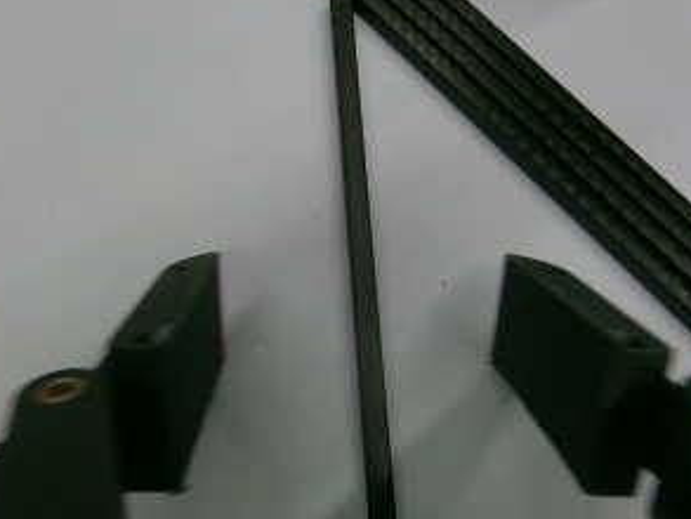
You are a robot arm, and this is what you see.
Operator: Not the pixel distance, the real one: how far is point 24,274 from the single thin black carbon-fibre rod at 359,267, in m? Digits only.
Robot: 0.076
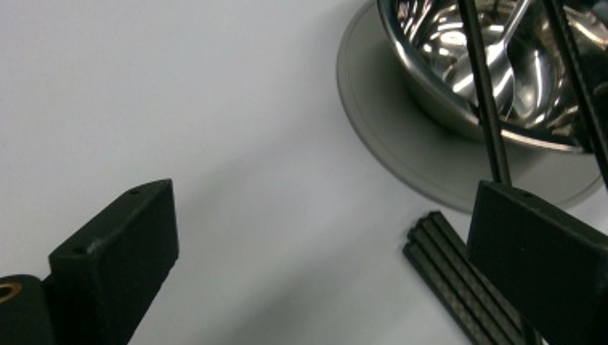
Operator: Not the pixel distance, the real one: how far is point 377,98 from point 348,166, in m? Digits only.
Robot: 0.040
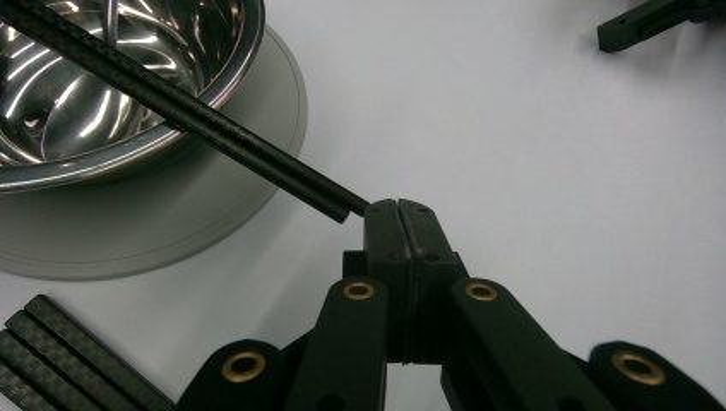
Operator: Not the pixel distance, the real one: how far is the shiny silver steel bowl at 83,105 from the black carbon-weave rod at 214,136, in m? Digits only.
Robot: 0.076
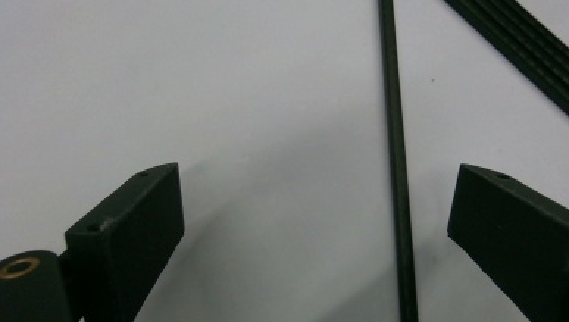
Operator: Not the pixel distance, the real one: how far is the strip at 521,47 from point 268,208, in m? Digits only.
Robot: 0.126
